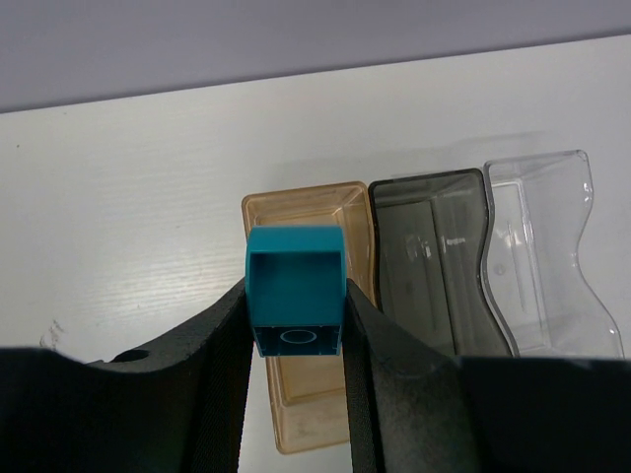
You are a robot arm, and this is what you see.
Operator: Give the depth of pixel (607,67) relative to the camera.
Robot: 0.348 metres
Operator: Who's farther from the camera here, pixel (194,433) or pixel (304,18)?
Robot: pixel (304,18)
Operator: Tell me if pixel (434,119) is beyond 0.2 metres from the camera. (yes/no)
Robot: yes
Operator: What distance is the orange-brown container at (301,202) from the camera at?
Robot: 0.261 metres
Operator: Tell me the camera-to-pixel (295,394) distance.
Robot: 0.299 metres
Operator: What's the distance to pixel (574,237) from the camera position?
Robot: 0.333 metres
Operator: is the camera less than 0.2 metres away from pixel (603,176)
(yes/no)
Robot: no
